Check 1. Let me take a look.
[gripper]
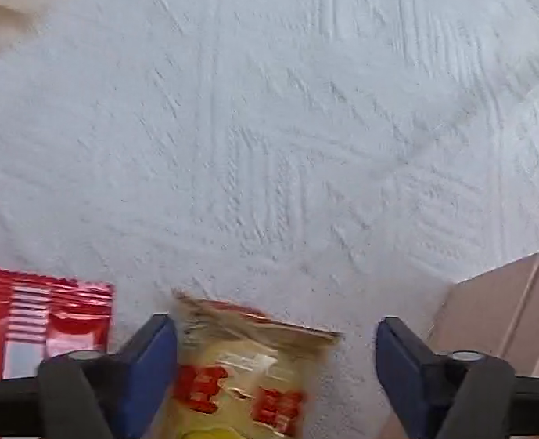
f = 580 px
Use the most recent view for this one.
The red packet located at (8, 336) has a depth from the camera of 15.6 centimetres.
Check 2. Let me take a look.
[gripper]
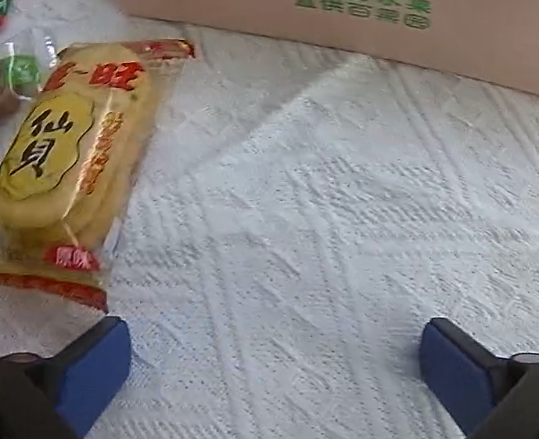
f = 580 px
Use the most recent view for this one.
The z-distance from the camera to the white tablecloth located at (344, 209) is 18.2 centimetres.
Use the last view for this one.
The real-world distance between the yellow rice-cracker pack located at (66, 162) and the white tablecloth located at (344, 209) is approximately 8.6 centimetres.
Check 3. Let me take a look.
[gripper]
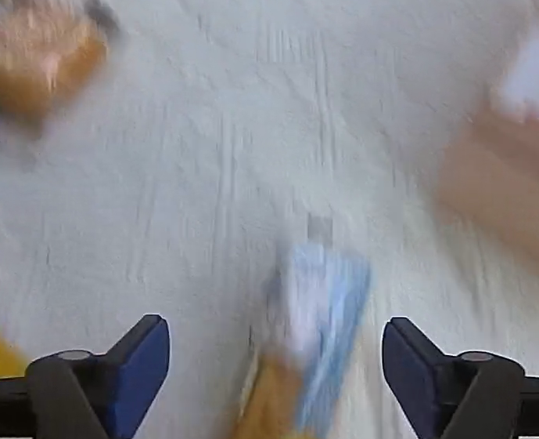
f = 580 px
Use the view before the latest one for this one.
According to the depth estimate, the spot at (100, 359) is 11.1 centimetres from the camera.
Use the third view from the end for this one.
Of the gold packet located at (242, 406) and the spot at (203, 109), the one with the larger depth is the spot at (203, 109).
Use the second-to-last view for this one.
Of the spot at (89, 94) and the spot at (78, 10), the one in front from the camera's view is the spot at (89, 94).
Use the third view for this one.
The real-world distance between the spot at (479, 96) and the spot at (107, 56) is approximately 20.4 centimetres.
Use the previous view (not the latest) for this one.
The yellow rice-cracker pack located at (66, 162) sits 16.4 centimetres from the camera.
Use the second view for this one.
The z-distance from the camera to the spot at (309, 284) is 17.0 centimetres.
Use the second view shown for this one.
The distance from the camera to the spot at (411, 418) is 14.9 centimetres.
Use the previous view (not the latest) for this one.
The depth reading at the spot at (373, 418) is 14.9 centimetres.
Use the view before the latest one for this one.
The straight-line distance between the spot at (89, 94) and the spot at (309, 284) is 9.2 centimetres.
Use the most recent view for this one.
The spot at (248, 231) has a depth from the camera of 24.2 centimetres.
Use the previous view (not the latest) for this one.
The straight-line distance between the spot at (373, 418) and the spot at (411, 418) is 1.0 centimetres.
